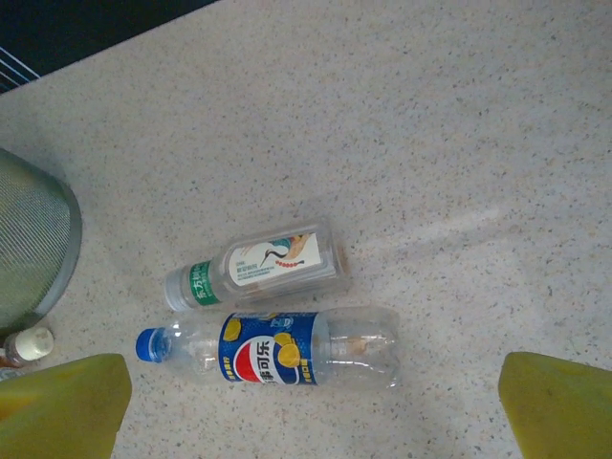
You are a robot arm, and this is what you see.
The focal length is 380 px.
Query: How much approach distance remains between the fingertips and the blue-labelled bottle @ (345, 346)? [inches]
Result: 6.9 inches
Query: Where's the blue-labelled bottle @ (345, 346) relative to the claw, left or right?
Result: Right
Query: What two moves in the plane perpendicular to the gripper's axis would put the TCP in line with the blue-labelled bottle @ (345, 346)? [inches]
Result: 1.2 inches to the right, 6.1 inches down
